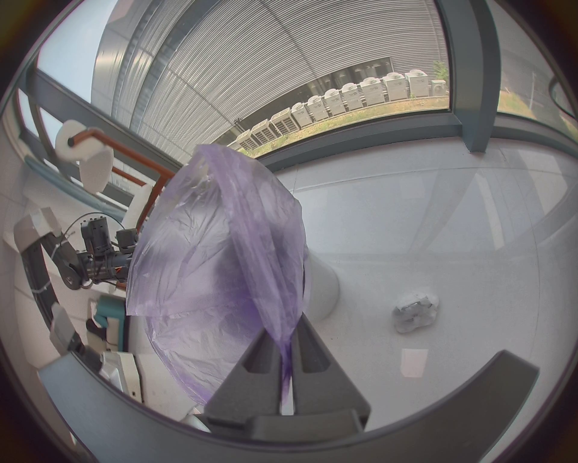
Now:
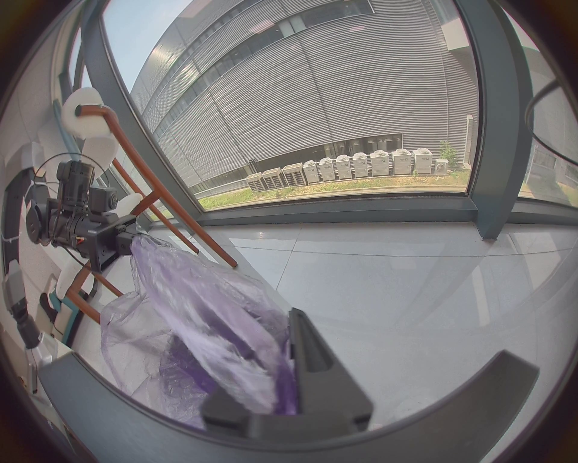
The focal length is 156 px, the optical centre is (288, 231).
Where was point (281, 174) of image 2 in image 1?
[270, 125]
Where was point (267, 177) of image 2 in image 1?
[257, 132]
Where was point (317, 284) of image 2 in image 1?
[319, 211]
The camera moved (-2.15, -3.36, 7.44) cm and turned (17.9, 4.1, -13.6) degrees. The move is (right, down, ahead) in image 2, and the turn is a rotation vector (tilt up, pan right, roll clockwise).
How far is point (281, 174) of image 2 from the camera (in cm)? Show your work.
Same point in image 1: (270, 125)
Lens distortion: too large to triangulate
Depth: about 61.7 cm
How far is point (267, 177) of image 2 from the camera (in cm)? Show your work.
Same point in image 1: (257, 132)
Lens distortion: too large to triangulate
Depth: about 65.2 cm
